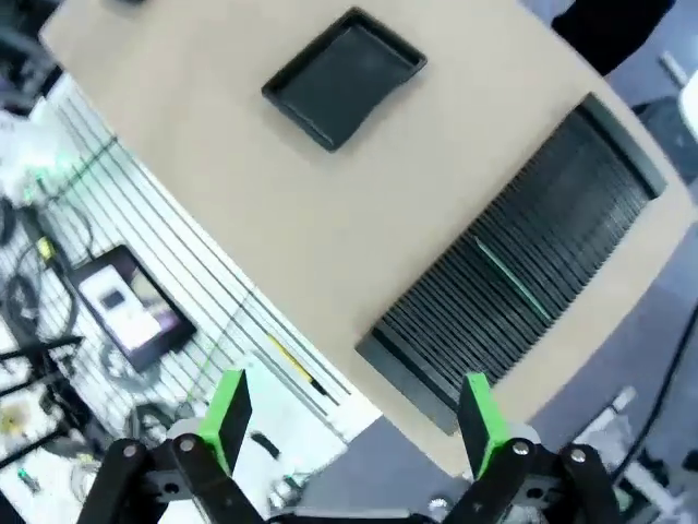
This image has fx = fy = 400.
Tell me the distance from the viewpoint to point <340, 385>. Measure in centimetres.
Approx. 66.9 centimetres.
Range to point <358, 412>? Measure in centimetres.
Approx. 67.0 centimetres.
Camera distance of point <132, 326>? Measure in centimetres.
Approx. 60.5 centimetres.
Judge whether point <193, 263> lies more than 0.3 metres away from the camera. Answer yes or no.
Yes.
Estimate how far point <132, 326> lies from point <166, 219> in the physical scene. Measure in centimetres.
Approx. 21.0 centimetres.
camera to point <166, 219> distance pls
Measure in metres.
Approx. 0.679 metres.
